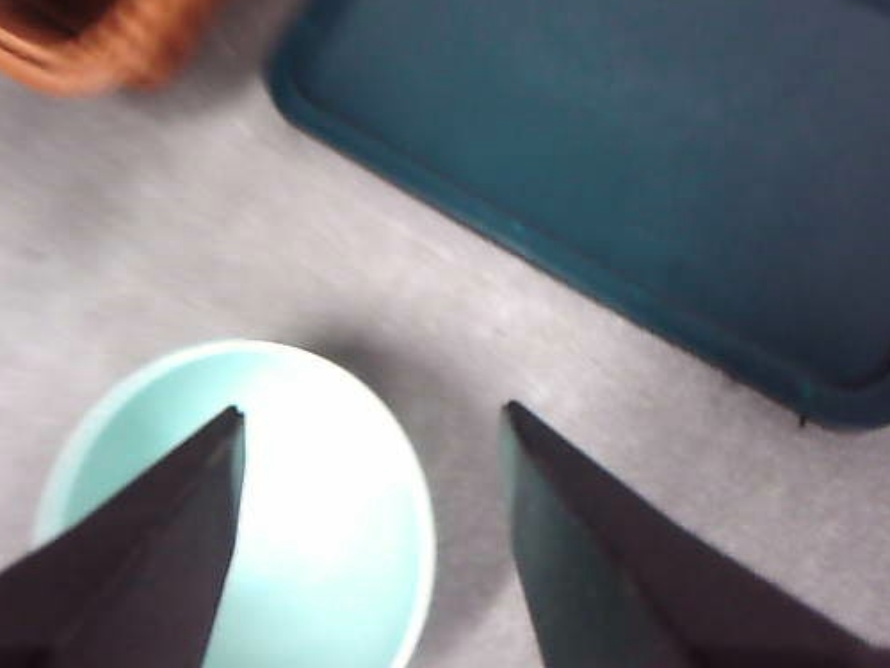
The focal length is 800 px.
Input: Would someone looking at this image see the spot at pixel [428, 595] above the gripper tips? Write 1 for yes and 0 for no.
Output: 0
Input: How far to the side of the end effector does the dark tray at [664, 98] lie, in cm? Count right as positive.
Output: 11
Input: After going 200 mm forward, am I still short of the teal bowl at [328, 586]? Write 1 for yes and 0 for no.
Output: 0
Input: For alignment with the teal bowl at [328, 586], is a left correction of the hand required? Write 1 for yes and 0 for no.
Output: 1
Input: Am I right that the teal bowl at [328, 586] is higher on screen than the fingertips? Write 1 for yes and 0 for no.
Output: 0
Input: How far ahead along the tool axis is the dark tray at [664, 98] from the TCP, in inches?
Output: 8
